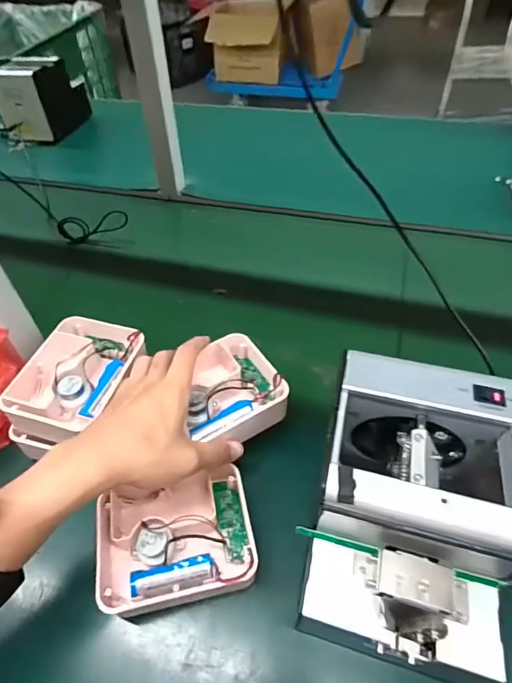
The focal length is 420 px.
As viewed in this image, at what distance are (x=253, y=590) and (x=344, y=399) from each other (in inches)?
7.50

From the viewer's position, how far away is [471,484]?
0.359m

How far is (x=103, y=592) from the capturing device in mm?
328

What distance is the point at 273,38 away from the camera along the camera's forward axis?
2.384 metres

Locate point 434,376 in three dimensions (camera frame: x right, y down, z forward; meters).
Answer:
(0.132, 0.025, 0.319)

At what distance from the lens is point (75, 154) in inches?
38.26

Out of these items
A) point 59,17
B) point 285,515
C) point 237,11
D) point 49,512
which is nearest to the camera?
point 49,512

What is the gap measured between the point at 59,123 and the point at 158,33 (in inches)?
18.76

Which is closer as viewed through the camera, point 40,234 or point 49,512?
point 49,512

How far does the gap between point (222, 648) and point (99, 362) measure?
29.3 centimetres

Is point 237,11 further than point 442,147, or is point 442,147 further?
point 237,11

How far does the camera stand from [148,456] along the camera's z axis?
310 millimetres

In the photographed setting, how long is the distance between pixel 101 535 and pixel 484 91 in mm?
2557

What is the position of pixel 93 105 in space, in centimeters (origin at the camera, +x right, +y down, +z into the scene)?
(-44.6, -64.8, 110.6)

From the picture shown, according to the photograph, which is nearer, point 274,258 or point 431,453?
point 431,453

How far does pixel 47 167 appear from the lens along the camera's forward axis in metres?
0.884

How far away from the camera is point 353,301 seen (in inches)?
26.38

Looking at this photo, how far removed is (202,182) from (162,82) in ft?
1.013

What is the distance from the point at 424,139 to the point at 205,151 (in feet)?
1.522

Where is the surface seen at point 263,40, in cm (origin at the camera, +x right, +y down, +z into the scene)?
(3.8, -176.0, 239.8)

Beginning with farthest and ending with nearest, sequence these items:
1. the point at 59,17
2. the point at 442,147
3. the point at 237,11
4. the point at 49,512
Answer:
the point at 237,11 > the point at 59,17 > the point at 442,147 > the point at 49,512

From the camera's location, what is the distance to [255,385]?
1.409 feet

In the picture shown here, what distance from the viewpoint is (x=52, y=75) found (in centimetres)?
88.3
